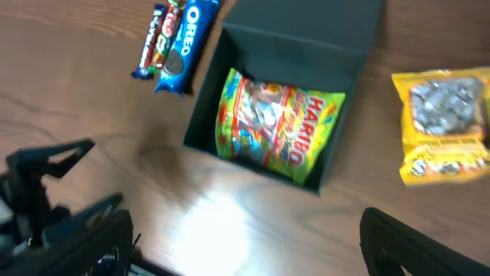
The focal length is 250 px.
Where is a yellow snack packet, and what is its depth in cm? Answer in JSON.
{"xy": [445, 95], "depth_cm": 30.8}
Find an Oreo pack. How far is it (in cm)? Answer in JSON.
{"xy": [187, 48], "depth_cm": 41.2}
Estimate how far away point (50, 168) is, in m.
0.314
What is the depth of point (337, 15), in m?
0.337
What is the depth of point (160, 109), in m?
0.456
